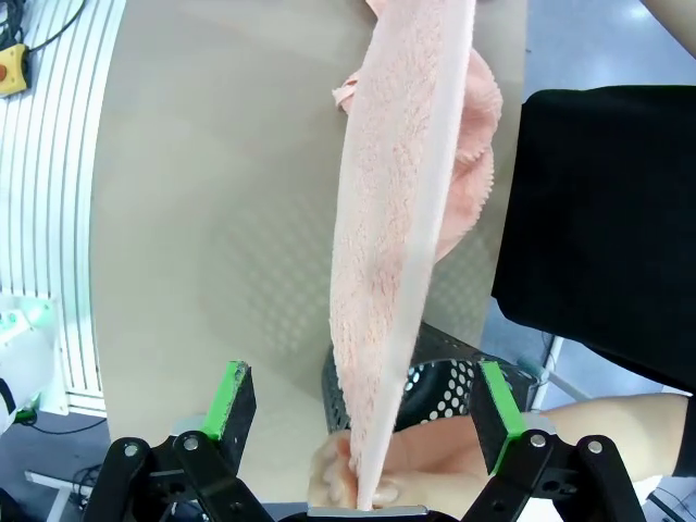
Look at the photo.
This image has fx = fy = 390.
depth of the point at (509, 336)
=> 1818 millimeters
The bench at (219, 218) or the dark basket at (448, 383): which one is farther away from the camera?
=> the dark basket
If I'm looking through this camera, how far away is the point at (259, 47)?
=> 443 millimeters
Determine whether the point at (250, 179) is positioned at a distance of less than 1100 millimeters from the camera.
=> yes
